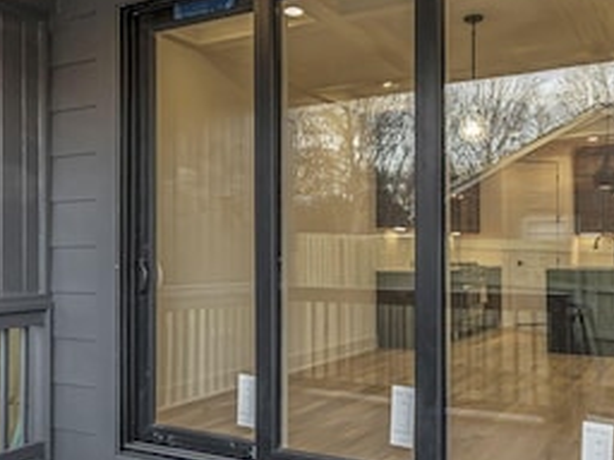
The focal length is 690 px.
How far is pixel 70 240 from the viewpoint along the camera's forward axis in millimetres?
3541

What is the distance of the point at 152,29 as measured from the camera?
3474mm

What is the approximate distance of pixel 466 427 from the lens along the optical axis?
105 inches

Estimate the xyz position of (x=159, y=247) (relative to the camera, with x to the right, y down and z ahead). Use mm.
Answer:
(-744, 95, 3487)

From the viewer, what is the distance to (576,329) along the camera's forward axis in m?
2.72

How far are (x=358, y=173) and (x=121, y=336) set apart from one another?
4.61ft

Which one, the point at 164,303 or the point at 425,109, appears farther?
the point at 164,303

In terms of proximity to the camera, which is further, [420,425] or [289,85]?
[289,85]

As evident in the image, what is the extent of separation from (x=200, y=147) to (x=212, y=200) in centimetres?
29

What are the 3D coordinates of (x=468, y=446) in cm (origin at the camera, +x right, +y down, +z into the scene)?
(62, 84, 264)

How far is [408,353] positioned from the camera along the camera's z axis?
9.39 feet

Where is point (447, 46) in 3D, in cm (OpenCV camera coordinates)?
(54, -70, 268)

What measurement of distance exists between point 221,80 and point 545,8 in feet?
4.99

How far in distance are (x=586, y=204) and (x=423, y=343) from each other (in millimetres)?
840

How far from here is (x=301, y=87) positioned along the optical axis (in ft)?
10.5

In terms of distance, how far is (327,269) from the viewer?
11.0 feet

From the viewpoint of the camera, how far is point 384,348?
3.12 meters

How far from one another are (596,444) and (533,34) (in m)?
1.68

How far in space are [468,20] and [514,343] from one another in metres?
1.34

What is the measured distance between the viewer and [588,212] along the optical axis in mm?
2690

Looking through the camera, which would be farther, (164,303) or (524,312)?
(164,303)
